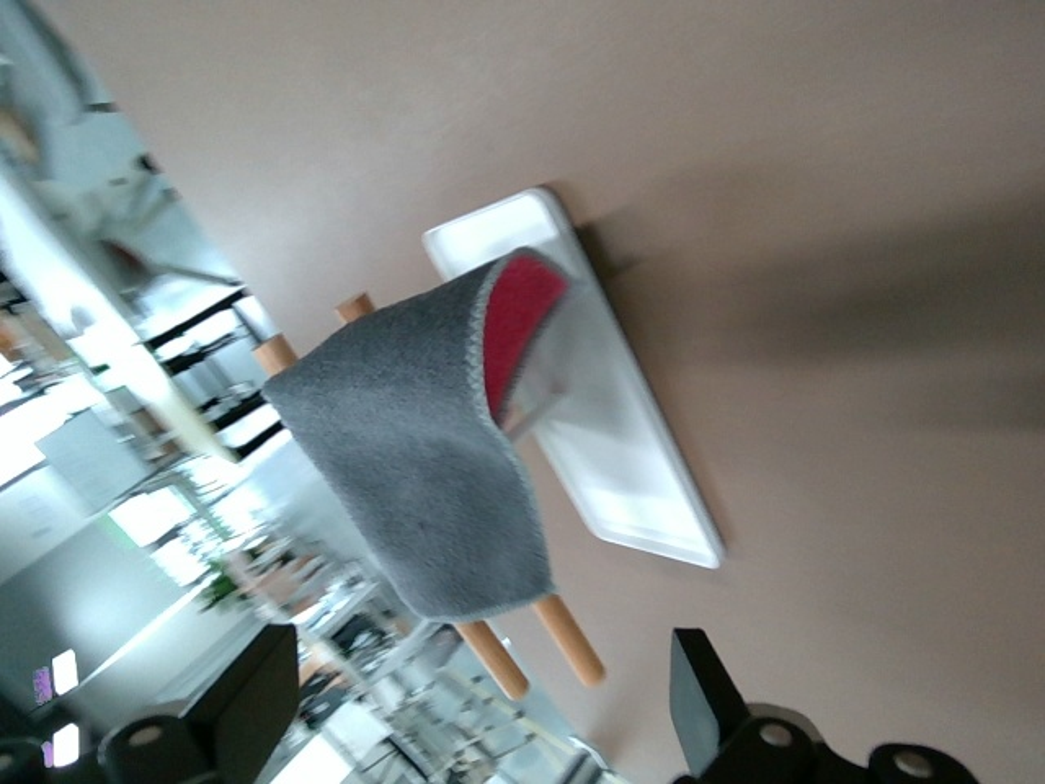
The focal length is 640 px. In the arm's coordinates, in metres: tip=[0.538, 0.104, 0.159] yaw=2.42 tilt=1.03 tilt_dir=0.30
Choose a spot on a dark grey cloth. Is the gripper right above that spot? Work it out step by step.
Dark grey cloth: at (386, 409)
Going straight down, the gripper lands at: (772, 307)
Error right in the picture ≈ -0.095 m
Error up in the picture ≈ -0.027 m
Picture right, in the arm's axes = (cos(yaw), sin(yaw)) = (cos(2.42), sin(2.42)) = (-0.751, 0.661)
Picture up, in the arm's axes = (-sin(yaw), cos(yaw)) = (-0.661, -0.751)
Move = error right · picture right + error up · picture up = -0.095 · (-0.751, 0.661) + (-0.027) · (-0.661, -0.751) = (0.089, -0.043) m
Goal = tip + move = (0.538, 0.104) + (0.089, -0.043) = (0.627, 0.061) m
Distance to move = √(0.089² + (-0.043)²) = 0.099 m
Lined up (within 0.02 m)? 0.099 ≥ 0.02, so no
